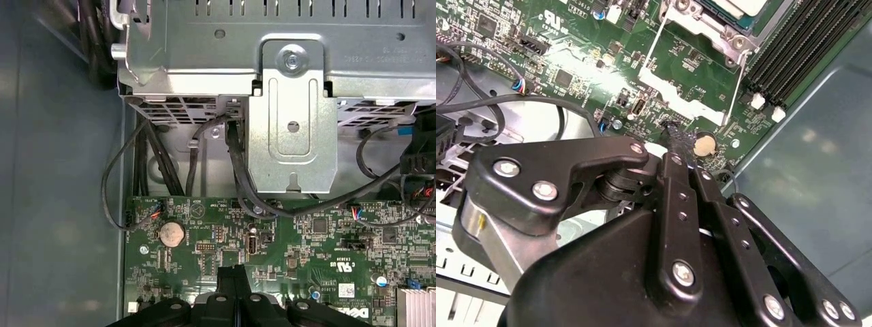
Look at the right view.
### what depth is the spot at (x=647, y=72) at
Its depth is about 15.2 cm.

### how far the spot at (x=821, y=237) from the spot at (x=492, y=149)
Somewhere around 15.8 cm.

### From this vantage point, how far off is the spot at (x=492, y=149)?
7.4 cm, roughly.

### Let me know the depth of the spot at (x=821, y=237).
The depth is 14.3 cm.

### I'd like the distance from the camera to the spot at (x=681, y=168).
12.1 cm or so.

### please estimate depth for the spot at (x=620, y=143)
Its depth is about 11.4 cm.

### What is the depth value of the spot at (x=836, y=136)?
Close to 16.6 cm.

### At what distance from the camera does the spot at (x=744, y=97) appear?
That's 18.9 cm.

